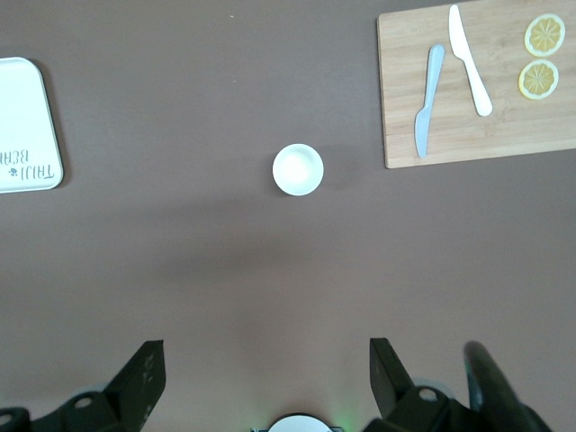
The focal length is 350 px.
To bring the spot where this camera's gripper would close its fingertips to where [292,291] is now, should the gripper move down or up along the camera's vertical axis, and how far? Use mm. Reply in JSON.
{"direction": "down", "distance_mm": 77}

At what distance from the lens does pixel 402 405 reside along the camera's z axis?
100 mm

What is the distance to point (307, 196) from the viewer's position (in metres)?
0.612

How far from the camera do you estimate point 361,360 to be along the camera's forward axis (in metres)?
0.672

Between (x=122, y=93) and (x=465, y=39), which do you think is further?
(x=122, y=93)

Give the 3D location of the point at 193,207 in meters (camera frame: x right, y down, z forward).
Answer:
(-0.172, -0.018, 0.624)

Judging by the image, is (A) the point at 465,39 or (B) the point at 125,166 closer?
(A) the point at 465,39

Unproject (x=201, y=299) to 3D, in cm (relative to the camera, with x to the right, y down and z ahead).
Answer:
(-16.9, 15.5, 66.0)

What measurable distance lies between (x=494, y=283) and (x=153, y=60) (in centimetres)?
71.3

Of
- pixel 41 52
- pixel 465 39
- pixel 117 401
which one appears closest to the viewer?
pixel 117 401

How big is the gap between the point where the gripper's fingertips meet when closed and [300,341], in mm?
537

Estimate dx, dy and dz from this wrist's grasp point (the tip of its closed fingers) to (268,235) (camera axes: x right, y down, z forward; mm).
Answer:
(-28, -27, 466)

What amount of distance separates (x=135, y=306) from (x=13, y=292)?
244 millimetres

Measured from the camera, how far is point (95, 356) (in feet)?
2.279

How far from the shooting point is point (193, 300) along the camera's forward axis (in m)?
0.661

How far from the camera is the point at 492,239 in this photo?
2.008ft

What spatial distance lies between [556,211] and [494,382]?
25.15 inches

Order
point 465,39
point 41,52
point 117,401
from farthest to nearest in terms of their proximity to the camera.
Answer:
point 41,52 → point 465,39 → point 117,401

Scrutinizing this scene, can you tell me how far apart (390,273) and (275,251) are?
8.33 inches

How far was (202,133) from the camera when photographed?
597mm

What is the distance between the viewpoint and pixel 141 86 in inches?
23.04

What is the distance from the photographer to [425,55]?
54.5cm

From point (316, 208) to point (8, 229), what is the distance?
57.8 centimetres

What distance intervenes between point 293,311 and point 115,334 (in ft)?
1.170

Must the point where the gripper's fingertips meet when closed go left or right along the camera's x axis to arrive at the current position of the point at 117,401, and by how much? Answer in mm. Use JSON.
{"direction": "left", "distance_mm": 45}

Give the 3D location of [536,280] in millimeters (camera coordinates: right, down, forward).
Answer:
(446, 114, 624)
